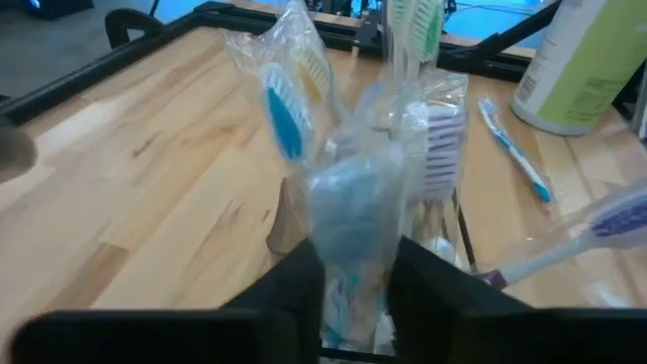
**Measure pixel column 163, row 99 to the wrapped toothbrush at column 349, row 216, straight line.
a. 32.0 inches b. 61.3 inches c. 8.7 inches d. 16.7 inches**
d. 16.7 inches

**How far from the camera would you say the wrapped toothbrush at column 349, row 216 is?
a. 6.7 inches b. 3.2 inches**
b. 3.2 inches

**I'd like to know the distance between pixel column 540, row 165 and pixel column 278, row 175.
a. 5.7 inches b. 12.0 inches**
b. 12.0 inches

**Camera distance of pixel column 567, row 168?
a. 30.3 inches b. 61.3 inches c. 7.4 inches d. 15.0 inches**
d. 15.0 inches

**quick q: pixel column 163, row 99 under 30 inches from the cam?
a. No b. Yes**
b. Yes

